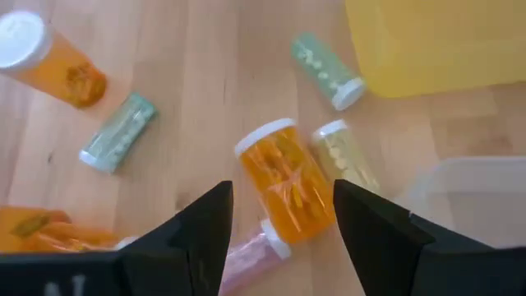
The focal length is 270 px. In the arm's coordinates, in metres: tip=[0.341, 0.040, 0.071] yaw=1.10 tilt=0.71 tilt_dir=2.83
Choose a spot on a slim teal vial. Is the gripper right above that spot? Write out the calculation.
Slim teal vial: pixel (342, 85)
Spot straight below the gripper: (293, 209)
Error right in the image: about 0.038 m
Error up in the image: about 0.087 m
Image right, in the arm's axes = (cos(yaw), sin(yaw)) = (cos(1.10), sin(1.10)) = (0.454, 0.891)
Image up, in the arm's axes = (-sin(yaw), cos(yaw)) = (-0.891, 0.454)
Move = error right * image right + error up * image up = 0.038 * (0.454, 0.891) + 0.087 * (-0.891, 0.454) = (-0.060, 0.073) m
Goal = tip + move = (0.341, 0.040) + (-0.060, 0.073) = (0.281, 0.113) m
Distance to move = sqrt((-0.060)^2 + 0.073^2) = 0.094 m
Lined up (within 0.02 m)? 0.094 >= 0.02, so no
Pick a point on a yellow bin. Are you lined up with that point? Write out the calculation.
Yellow bin: pixel (446, 54)
Spot straight below the gripper: (293, 209)
Error right in the image: about 0.105 m
Error up in the image: about 0.098 m
Image right, in the arm's axes = (cos(yaw), sin(yaw)) = (cos(1.10), sin(1.10)) = (0.454, 0.891)
Image up, in the arm's axes = (-sin(yaw), cos(yaw)) = (-0.891, 0.454)
Move = error right * image right + error up * image up = 0.105 * (0.454, 0.891) + 0.098 * (-0.891, 0.454) = (-0.040, 0.138) m
Goal = tip + move = (0.341, 0.040) + (-0.040, 0.138) = (0.301, 0.178) m
Distance to move = sqrt((-0.040)^2 + 0.138^2) = 0.144 m
Lined up (within 0.02 m)? 0.144 >= 0.02, so no
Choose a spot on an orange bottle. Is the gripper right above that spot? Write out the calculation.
Orange bottle: pixel (41, 60)
Spot straight below the gripper: (293, 209)
Error right in the image: about -0.161 m
Error up in the image: about 0.093 m
Image right, in the arm's axes = (cos(yaw), sin(yaw)) = (cos(1.10), sin(1.10)) = (0.454, 0.891)
Image up, in the arm's axes = (-sin(yaw), cos(yaw)) = (-0.891, 0.454)
Move = error right * image right + error up * image up = -0.161 * (0.454, 0.891) + 0.093 * (-0.891, 0.454) = (-0.156, -0.101) m
Goal = tip + move = (0.341, 0.040) + (-0.156, -0.101) = (0.185, -0.061) m
Distance to move = sqrt((-0.156)^2 + (-0.101)^2) = 0.186 m
Lined up (within 0.02 m)? 0.186 >= 0.02, so no
